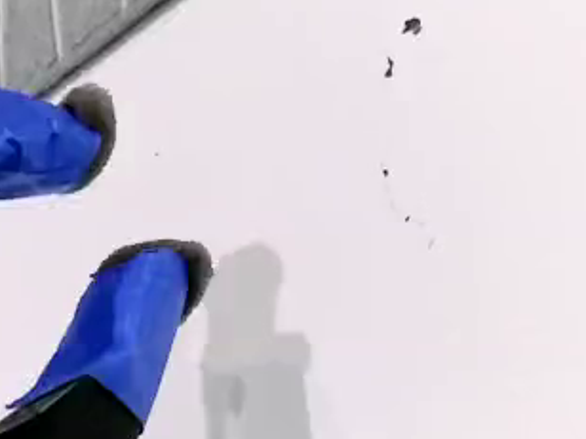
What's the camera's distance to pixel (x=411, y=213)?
14.4 centimetres
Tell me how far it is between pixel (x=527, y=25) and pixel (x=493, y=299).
4.5 centimetres
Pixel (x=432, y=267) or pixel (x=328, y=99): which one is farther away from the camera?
pixel (x=328, y=99)
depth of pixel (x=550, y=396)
12.2 centimetres
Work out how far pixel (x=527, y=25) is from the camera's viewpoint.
14.1 centimetres
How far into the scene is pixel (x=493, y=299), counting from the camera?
13.1 centimetres
